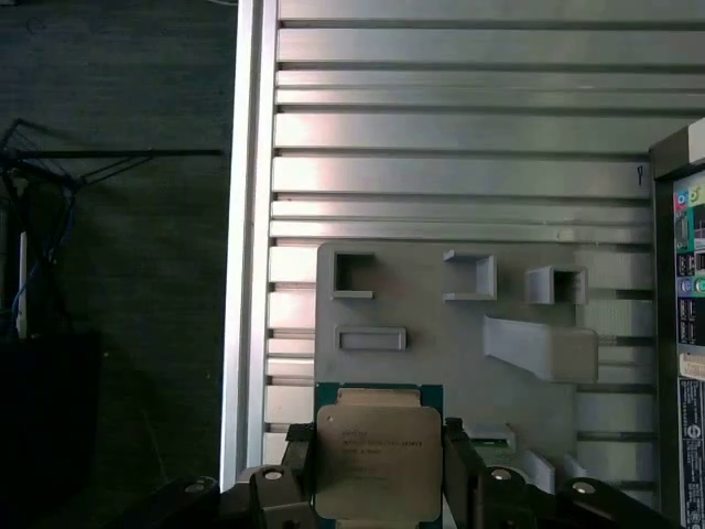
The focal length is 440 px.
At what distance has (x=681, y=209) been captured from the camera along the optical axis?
34.7cm

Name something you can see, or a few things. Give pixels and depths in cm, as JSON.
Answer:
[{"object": "cpu", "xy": [378, 461], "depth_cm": 14.8}]

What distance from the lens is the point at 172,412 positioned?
1.208 meters

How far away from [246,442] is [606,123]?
420 millimetres

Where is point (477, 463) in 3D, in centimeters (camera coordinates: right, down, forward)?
(3.6, 5.5, 12.4)

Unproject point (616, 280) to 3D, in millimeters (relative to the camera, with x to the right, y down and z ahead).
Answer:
(228, 10, 371)

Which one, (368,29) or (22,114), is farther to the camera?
(22,114)

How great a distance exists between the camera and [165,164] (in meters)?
1.268

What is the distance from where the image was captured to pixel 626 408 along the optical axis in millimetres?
365

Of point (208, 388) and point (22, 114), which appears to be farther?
point (22, 114)

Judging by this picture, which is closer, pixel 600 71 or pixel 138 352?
pixel 600 71

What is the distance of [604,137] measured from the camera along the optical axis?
14.95 inches

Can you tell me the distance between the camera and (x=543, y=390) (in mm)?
361

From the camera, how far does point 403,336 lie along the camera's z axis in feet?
1.163

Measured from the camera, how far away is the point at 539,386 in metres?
0.361

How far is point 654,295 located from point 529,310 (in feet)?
0.331

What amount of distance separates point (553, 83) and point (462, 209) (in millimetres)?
141

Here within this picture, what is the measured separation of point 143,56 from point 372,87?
1217mm
